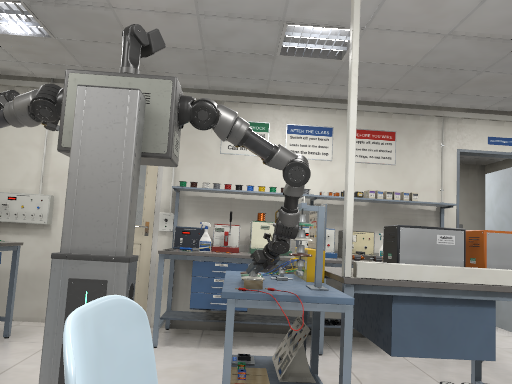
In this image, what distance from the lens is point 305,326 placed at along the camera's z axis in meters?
2.388

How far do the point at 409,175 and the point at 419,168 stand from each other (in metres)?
0.139

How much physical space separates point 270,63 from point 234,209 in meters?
1.556

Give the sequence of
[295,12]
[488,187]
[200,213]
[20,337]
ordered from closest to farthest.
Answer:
[295,12], [20,337], [200,213], [488,187]

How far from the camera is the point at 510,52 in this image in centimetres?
344.6

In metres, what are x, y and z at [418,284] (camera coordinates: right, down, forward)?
(0.741, 0.422, 1.983)

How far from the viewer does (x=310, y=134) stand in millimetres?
4741

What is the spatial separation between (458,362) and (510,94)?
2654mm

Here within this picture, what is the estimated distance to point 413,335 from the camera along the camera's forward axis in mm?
2028

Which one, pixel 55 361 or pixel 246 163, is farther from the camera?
pixel 246 163

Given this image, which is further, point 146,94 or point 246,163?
point 246,163

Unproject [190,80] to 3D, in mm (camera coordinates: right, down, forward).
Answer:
(-677, -1152, 4493)

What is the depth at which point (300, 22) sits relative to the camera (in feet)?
10.369

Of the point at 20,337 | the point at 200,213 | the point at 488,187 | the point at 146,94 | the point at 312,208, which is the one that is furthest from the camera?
the point at 488,187

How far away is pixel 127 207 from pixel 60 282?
0.875 feet

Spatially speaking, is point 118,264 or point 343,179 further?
point 343,179

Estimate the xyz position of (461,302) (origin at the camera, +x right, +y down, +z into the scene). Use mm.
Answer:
(971, 522, 2055)

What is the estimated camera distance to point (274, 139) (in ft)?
15.496

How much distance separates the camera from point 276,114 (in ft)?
15.593

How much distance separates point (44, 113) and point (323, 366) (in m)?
2.853

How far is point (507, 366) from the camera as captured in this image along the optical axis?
12.270 ft

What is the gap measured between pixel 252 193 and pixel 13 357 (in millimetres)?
2443

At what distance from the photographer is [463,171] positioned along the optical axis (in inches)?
315.49
